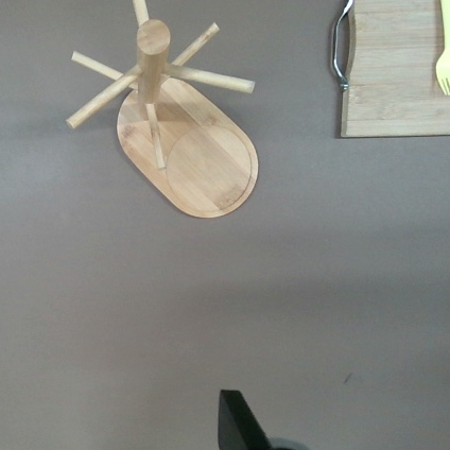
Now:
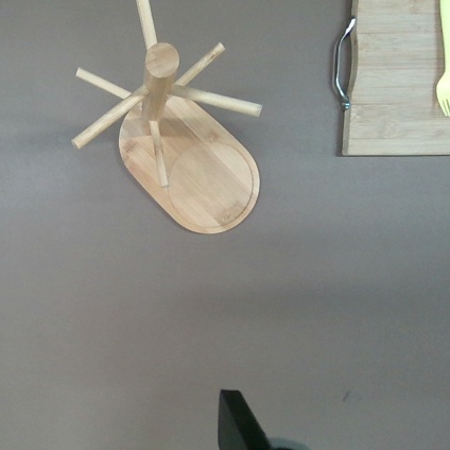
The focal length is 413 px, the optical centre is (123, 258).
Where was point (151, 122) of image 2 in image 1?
[147, 105]
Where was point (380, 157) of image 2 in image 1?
[379, 138]
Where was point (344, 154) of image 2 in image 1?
[343, 136]
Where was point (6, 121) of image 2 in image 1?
[5, 109]
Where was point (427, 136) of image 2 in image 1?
[426, 116]
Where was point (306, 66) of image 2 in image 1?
[303, 47]
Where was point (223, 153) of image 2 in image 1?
[221, 137]
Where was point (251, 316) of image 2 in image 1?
[251, 300]
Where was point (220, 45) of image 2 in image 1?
[214, 25]
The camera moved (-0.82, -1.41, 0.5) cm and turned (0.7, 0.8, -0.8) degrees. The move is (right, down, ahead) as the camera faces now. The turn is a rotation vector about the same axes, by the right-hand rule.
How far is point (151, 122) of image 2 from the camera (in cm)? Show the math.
Match in image 1: (147, 105)
Lens distortion: small
With the camera's turn undone = (147, 105) rotated by (-0.7, -0.8, 0.8) degrees = (143, 111)
Shift in y = 111 − 122 = -11 px
Pixels from centre = 111 − 258 = -147 px
Depth = (focal length × move down − pixels from centre × move ahead) ÷ shift = (413 × (-1.41) − (-147) × 0.5) ÷ (-11) = (-582.33 − (-73.5)) ÷ (-11) = -508.83 ÷ (-11) = 46.3 cm
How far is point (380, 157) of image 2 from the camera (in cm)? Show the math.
Match in image 1: (379, 138)
Lens distortion: small
With the camera's turn undone = (379, 138) rotated by (-0.7, -0.8, 0.8) degrees = (372, 148)
Shift in y = 148 − 157 = -9 px, too small to triangulate
Depth by eye ≈ 57.4 cm
